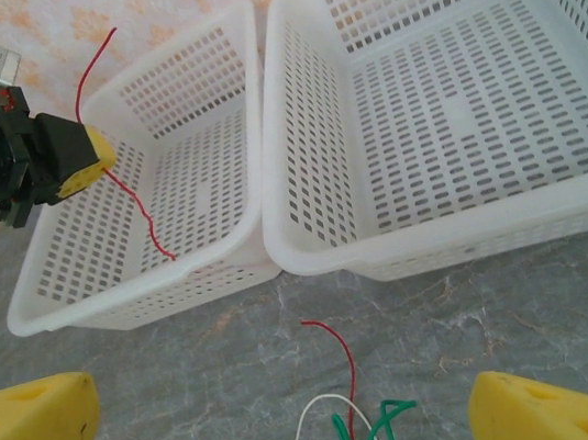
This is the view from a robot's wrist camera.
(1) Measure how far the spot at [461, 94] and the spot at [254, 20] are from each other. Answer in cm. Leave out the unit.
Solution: 21.3
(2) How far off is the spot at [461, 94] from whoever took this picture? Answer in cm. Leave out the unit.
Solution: 38.1
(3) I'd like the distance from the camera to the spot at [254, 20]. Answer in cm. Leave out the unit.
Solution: 43.2
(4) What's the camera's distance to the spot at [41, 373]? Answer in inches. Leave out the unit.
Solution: 18.5
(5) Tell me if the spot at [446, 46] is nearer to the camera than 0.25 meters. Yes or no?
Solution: no
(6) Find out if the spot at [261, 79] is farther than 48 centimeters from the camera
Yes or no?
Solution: no
